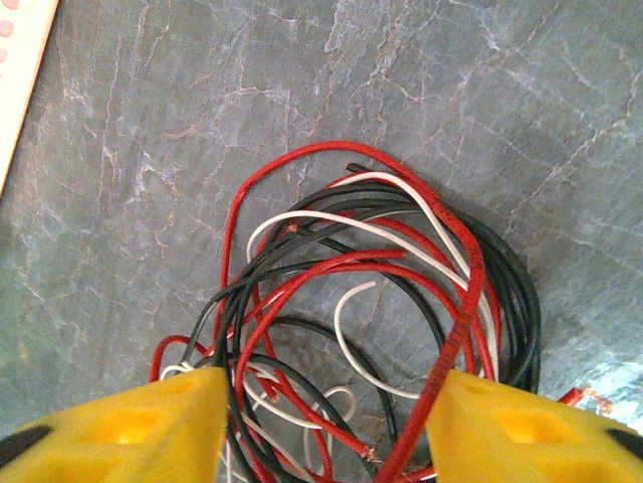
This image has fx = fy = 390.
From the camera, how far is the spot at pixel [445, 50]? Report lengths in centimetres.
Answer: 12.7 cm
I'd like to know the distance between the spot at pixel [445, 50] and the spot at pixel [416, 347]. Report lengths in centimetres.
Answer: 10.5 cm
The spot at pixel [510, 221] is how far from the camera? Report lengths in centimetres.
Answer: 12.7 cm
Could you estimate how far the spot at pixel [416, 347] is from the camera? Report lengths in centimetres.
Answer: 14.9 cm
Could you estimate how far the spot at pixel [293, 439] is from the camera? Report lengths in centimetres.
Answer: 18.6 cm
Say which is more distant from the camera: the spot at pixel [174, 347] or the spot at pixel [332, 21].
Answer: the spot at pixel [174, 347]
Between the spot at pixel [410, 195] and the spot at pixel [332, 21], what's the distance? Report lengths in centimetres.
Answer: 7.0 cm
The spot at pixel [410, 195] is how far from the camera? Report lengths in centimetres.
Answer: 13.4 cm
